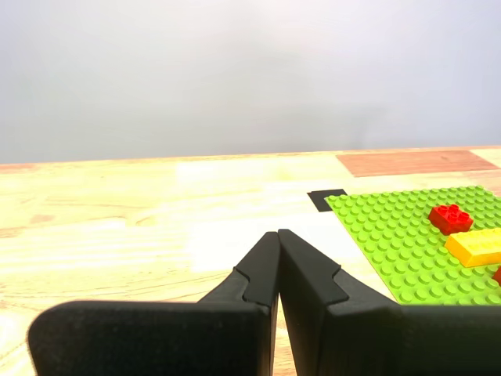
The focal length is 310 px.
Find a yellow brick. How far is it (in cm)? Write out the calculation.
Position in the image: (475, 248)
Endpoints: (472, 231), (476, 266)
Apparent size = sqrt((476 - 472)^2 + (266 - 231)^2) = 35 px
Real size ≈ 3.8 cm
Distance = focal length * real size / apparent size = 310 * 3.8 / 35 = 33.7 cm
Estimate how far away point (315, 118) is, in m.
1.063
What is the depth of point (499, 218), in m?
0.397
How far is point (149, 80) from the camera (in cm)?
88.2
